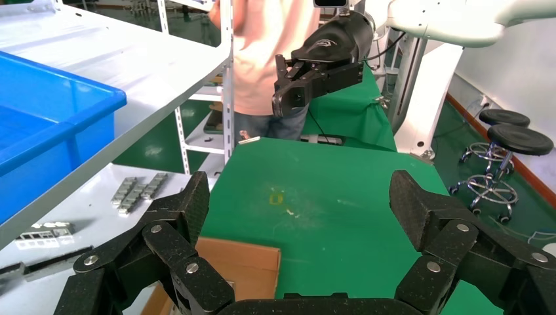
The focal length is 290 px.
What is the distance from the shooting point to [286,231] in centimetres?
61.9

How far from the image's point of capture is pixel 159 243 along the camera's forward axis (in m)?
0.10

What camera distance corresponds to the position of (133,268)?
9.5cm

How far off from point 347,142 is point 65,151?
1.33 m

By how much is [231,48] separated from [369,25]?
40.3 cm

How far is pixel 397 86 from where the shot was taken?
6.580 ft

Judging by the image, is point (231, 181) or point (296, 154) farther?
point (296, 154)

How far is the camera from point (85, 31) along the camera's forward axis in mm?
684

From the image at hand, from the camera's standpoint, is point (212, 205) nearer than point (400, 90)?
Yes

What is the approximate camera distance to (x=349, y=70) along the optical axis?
35.4 cm

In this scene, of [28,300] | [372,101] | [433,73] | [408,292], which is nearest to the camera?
[408,292]

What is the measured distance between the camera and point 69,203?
0.81 meters

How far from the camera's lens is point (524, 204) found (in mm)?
2183

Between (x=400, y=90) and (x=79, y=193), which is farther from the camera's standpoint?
(x=400, y=90)

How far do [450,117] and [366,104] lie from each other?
103.87 inches

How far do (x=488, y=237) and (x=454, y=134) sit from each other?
11.538ft

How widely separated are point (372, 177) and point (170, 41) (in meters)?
0.65

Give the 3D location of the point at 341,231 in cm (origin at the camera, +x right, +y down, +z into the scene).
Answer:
(13.9, 15.6, 62.7)

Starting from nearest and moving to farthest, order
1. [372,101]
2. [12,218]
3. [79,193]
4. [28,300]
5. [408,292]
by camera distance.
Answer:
[408,292], [12,218], [28,300], [79,193], [372,101]

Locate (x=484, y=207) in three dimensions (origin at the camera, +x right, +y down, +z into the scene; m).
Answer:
(1.538, 0.343, 2.110)

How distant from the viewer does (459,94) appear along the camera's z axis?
366.9 centimetres

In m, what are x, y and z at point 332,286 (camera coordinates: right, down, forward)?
(0.096, 0.225, 0.511)

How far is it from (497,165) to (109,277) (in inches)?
117.27
